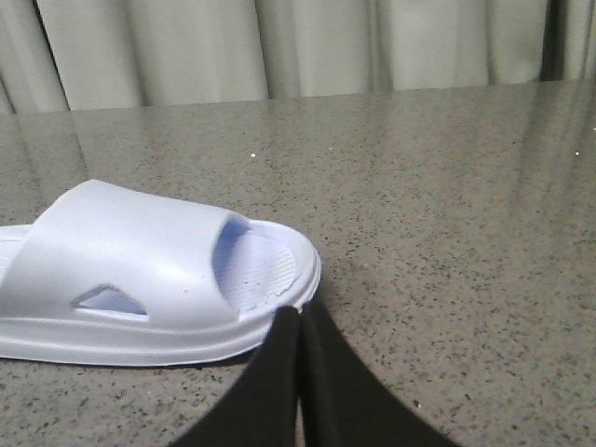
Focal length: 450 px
(1) What's the depth of pixel 39,317 in this frame?
Solution: 19.6cm
(2) How far off is pixel 144,97 from whoever took this picture?
Solution: 60.7cm
(3) What is the depth value of pixel 493,425?
Solution: 16.7cm
(4) Work out how far pixel 333,413 is from the camera's viewpoint.
Solution: 6.8cm
(5) Give me the range from the camera to pixel 574,216.
Solution: 29.3cm
(6) In three-dimensional space, how far apart are pixel 574,216 and pixel 333,413?
Solution: 28.3cm
